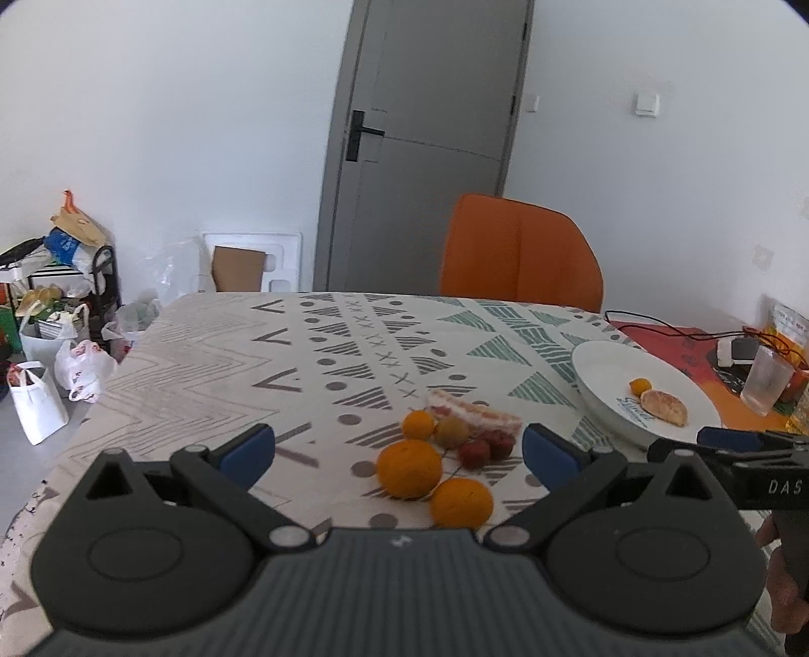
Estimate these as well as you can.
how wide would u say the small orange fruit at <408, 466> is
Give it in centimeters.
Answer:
4.2
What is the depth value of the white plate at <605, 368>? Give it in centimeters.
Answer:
41.4
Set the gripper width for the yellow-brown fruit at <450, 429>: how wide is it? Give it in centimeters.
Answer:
2.6
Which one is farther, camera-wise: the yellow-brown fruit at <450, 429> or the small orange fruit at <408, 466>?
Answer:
yellow-brown fruit
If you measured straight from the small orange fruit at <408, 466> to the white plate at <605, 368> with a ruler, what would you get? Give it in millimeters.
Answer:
314
